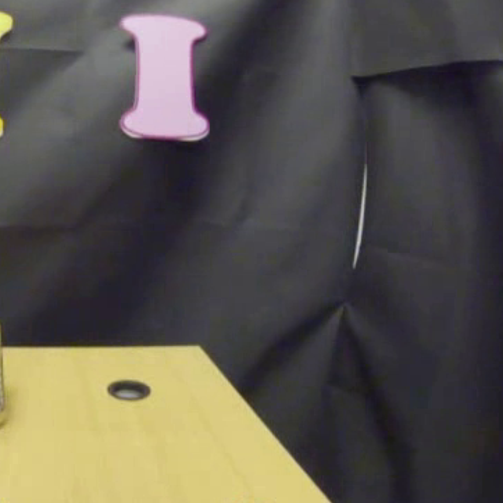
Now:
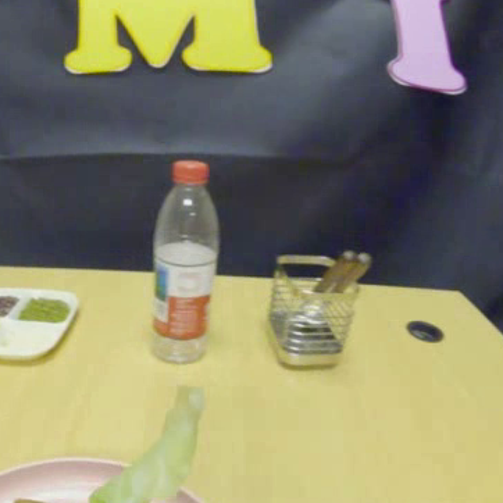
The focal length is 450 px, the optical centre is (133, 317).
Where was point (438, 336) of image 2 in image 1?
[143, 394]
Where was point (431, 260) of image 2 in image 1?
[185, 316]
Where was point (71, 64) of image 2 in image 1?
out of view
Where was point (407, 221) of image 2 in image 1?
[154, 279]
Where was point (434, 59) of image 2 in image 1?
[174, 105]
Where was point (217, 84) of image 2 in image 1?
out of view
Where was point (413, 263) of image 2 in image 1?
[163, 321]
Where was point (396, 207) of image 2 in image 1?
[132, 265]
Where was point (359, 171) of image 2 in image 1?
[87, 232]
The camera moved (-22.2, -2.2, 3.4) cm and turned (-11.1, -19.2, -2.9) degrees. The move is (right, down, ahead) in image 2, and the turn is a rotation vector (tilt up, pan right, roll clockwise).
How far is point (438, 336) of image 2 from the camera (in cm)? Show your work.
Match in image 1: (143, 394)
Lens distortion: too large to triangulate
Estimated depth ≈ 53.4 cm
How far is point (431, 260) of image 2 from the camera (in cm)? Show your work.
Match in image 1: (185, 316)
Lens distortion: too large to triangulate
Estimated depth ≈ 75.3 cm
